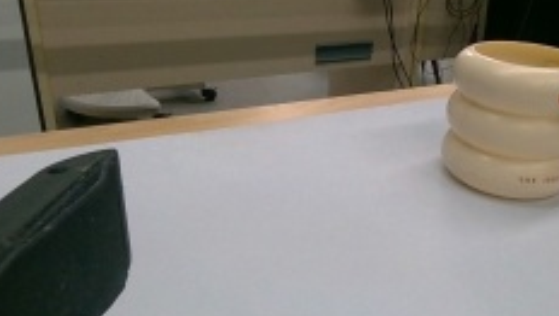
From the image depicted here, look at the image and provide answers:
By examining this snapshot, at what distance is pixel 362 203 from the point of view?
36.5cm

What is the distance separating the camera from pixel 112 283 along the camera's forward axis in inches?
3.42

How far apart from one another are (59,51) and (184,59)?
32.8 cm

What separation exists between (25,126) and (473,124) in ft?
4.36

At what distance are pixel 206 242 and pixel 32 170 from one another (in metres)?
0.17

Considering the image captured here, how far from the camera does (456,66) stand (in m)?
0.37

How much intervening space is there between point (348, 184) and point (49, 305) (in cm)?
33.1

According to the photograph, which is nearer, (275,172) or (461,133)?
(461,133)

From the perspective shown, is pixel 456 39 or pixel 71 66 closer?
pixel 71 66

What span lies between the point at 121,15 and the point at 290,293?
4.226 feet

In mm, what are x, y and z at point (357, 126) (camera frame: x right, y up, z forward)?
(76, 30, 495)

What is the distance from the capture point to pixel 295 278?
11.48 inches

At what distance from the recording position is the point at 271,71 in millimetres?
1644

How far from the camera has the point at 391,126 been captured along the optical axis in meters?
0.50

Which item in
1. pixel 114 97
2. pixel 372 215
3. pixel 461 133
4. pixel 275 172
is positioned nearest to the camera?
pixel 372 215

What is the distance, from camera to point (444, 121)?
1.686 ft

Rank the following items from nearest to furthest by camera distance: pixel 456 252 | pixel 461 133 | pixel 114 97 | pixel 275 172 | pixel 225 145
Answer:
pixel 456 252, pixel 461 133, pixel 275 172, pixel 225 145, pixel 114 97

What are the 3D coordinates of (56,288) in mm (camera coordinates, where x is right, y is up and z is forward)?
(-29, -17, 72)

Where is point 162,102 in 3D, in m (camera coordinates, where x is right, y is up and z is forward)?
(-0.487, 0.235, 2.233)

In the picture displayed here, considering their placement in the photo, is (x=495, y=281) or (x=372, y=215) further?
(x=372, y=215)

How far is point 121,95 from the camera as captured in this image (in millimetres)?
2050

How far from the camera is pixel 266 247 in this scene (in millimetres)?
318

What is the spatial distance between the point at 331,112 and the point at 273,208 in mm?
247
